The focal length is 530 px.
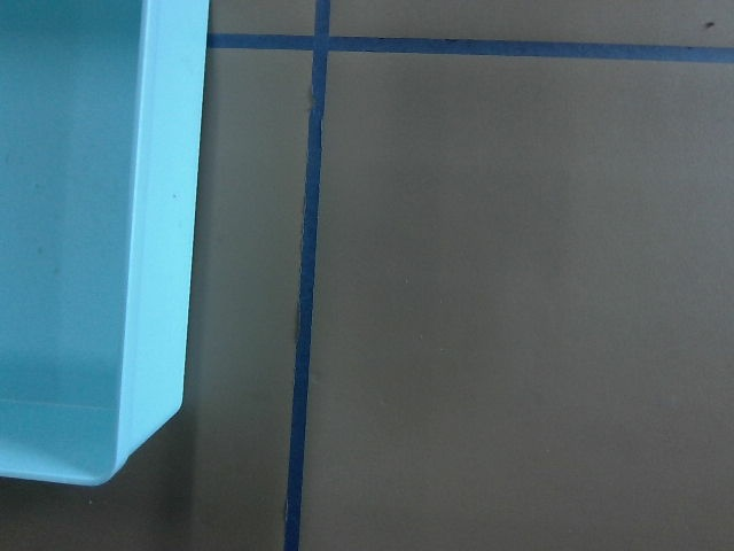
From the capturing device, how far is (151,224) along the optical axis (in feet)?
0.937

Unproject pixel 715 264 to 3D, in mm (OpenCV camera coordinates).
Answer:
(230, -6, 351)

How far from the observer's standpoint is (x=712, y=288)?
351 millimetres

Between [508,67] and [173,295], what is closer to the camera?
[173,295]

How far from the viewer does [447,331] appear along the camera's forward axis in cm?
36.0

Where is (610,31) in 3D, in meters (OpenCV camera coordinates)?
(0.164, -0.163, 0.357)

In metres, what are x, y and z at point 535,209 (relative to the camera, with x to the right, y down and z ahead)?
(0.112, -0.043, 0.358)

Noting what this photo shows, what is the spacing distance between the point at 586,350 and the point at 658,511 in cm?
11.6

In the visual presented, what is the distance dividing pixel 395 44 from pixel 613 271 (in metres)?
0.214

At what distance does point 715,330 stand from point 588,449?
0.377ft

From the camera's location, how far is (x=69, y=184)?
0.372m

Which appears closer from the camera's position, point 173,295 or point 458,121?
point 173,295

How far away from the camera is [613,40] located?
35.7cm

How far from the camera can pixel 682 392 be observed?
0.351 m

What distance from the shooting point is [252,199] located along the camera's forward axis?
0.367 meters

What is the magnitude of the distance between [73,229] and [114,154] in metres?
0.059

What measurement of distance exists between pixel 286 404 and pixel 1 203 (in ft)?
0.810

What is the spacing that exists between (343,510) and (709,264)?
0.968 feet

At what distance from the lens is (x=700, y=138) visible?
35.3 centimetres

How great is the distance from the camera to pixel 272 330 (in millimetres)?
365
